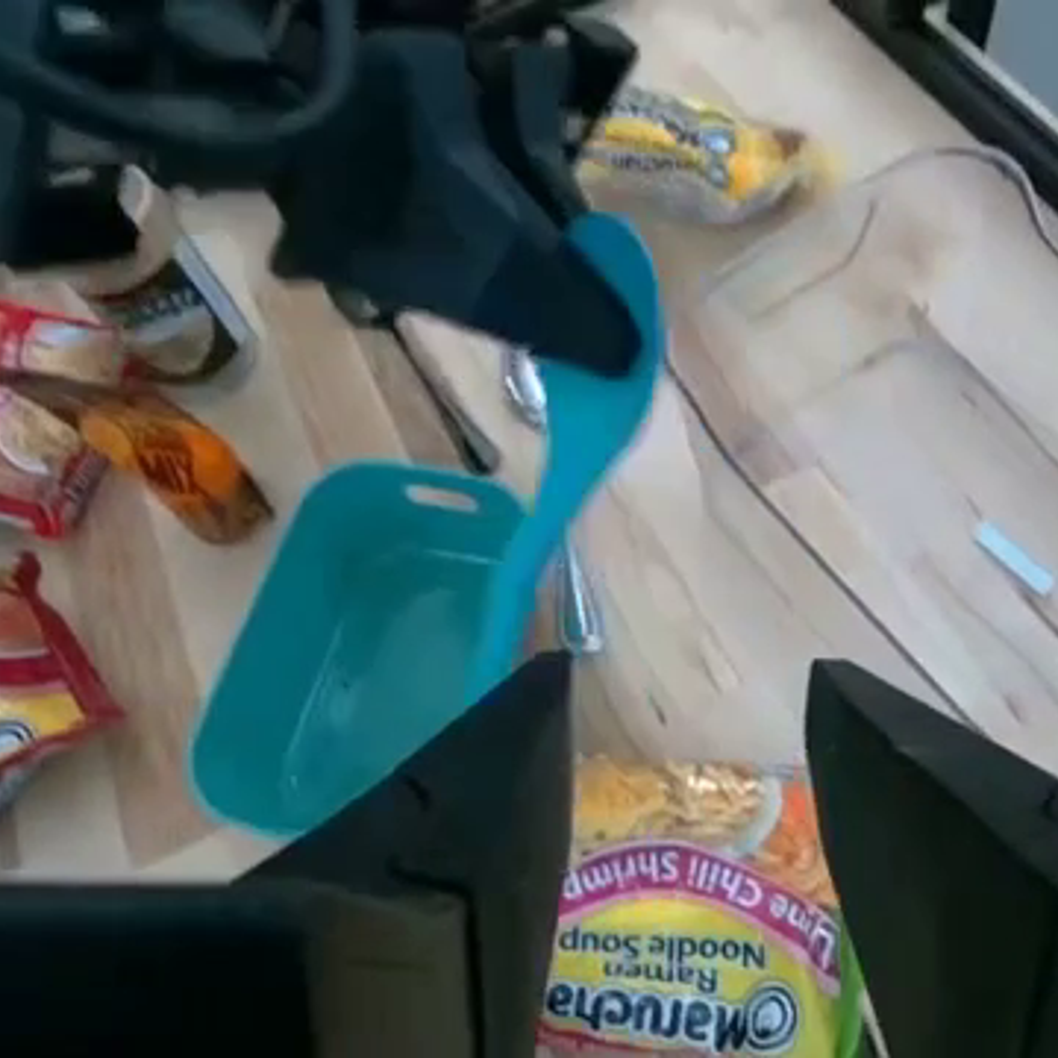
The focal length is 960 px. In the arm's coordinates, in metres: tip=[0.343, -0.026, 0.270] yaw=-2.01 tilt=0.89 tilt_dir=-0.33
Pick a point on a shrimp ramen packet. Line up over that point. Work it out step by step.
Shrimp ramen packet: pixel (692, 927)
Where the gripper would land: (734, 948)
Gap right in the image ≈ -0.013 m
Gap up in the image ≈ 0.007 m
Image right, in the arm's axes = (cos(yaw), sin(yaw)) = (cos(-2.01), sin(-2.01)) = (-0.425, -0.905)
Image up, in the arm's axes = (-sin(yaw), cos(yaw)) = (0.905, -0.425)
Move = gap right · image right + gap up · image up = -0.013 · (-0.425, -0.905) + 0.007 · (0.905, -0.425) = (0.012, 0.009) m
Target = tip + move = (0.343, -0.026) + (0.012, 0.009) = (0.355, -0.017) m
Length of the move = √(0.012² + 0.009²) = 0.015 m
Lined up before the move (within 0.02 m)? 0.015 < 0.02, so yes
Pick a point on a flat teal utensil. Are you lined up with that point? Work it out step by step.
Flat teal utensil: pixel (568, 412)
Where the gripper would land: (734, 948)
Gap right in the image ≈ -0.027 m
Gap up in the image ≈ 0.091 m
Image right, in the arm's axes = (cos(yaw), sin(yaw)) = (cos(-2.01), sin(-2.01)) = (-0.425, -0.905)
Image up, in the arm's axes = (-sin(yaw), cos(yaw)) = (0.905, -0.425)
Move = gap right · image right + gap up · image up = -0.027 · (-0.425, -0.905) + 0.091 · (0.905, -0.425) = (0.094, -0.014) m
Target = tip + move = (0.343, -0.026) + (0.094, -0.014) = (0.437, -0.040) m
Length of the move = √(0.094² + (-0.014)²) = 0.095 m
Lined up (within 0.02 m)? 0.095 ≥ 0.02, so no
